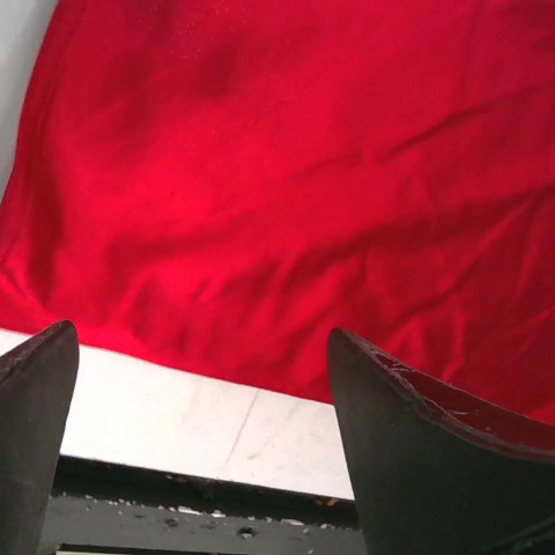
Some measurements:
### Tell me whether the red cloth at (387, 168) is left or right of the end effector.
right

